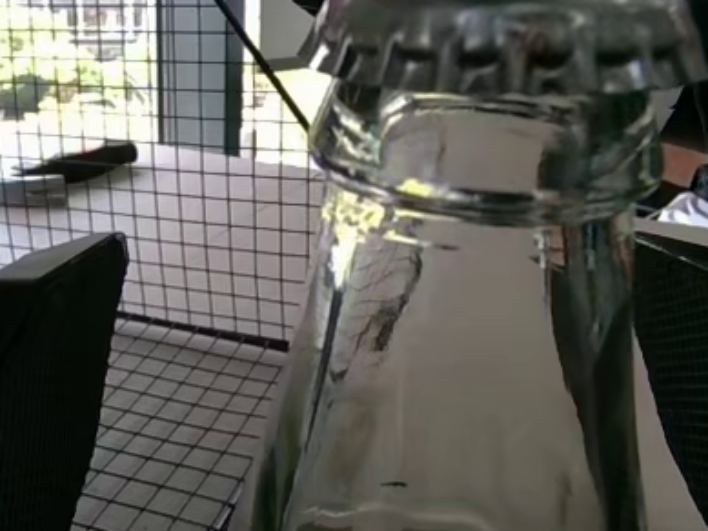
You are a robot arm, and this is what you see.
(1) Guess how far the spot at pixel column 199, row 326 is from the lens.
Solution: 0.365 m
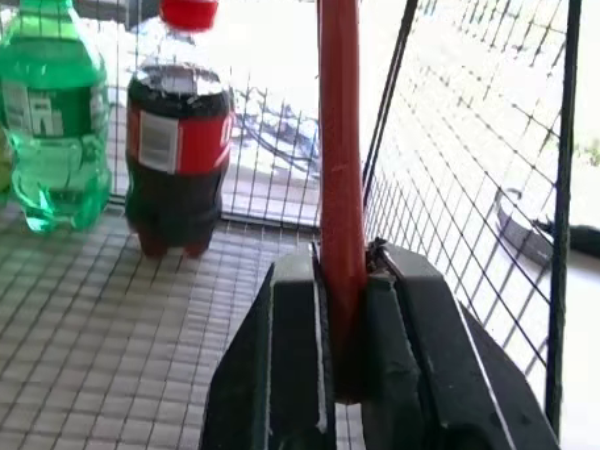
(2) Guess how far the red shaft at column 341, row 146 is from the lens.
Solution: 0.079 m
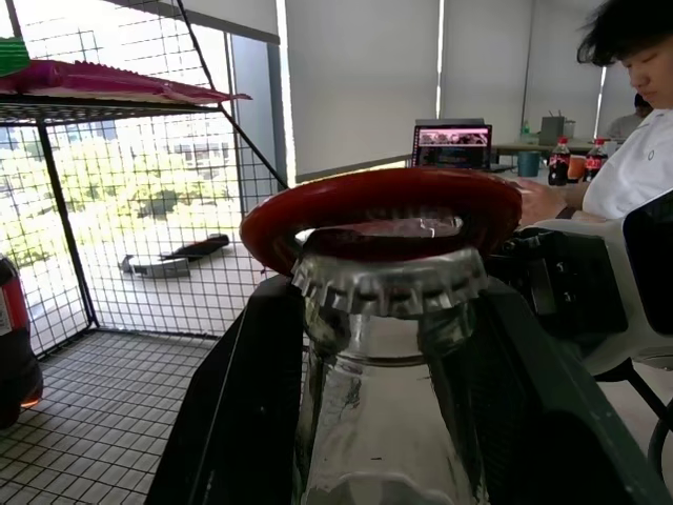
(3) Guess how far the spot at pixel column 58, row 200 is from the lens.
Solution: 0.402 m
